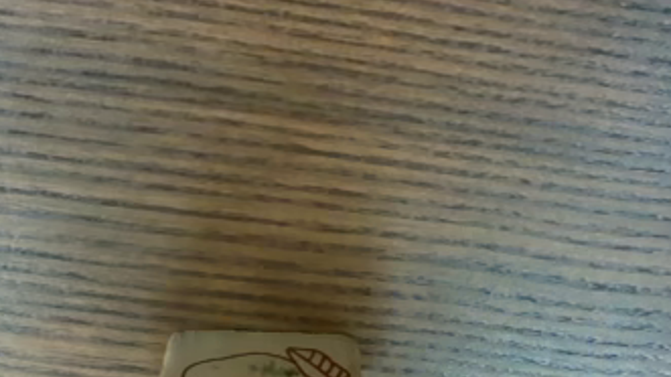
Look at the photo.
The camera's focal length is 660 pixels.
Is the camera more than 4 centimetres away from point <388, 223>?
Yes.
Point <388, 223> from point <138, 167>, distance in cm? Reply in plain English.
Estimated: 3.7 centimetres.
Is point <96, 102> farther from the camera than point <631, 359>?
No.
